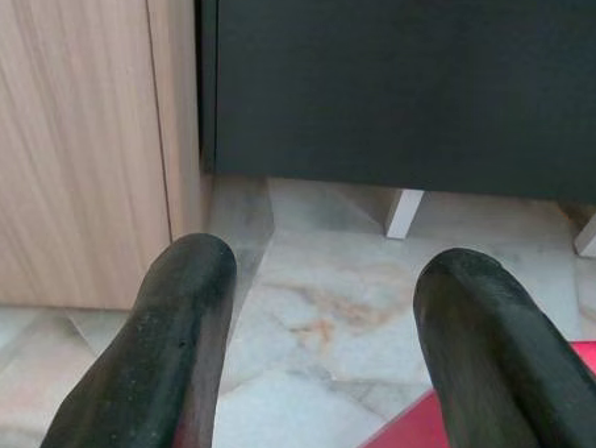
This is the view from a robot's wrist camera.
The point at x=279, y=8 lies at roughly 59 cm from the camera.
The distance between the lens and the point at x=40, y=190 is 57 cm.
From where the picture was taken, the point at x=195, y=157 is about 70 cm away.
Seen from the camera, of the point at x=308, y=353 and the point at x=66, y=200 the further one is the point at x=308, y=353.
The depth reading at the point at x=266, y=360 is 81 cm.
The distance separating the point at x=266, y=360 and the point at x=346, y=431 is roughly 16 cm.
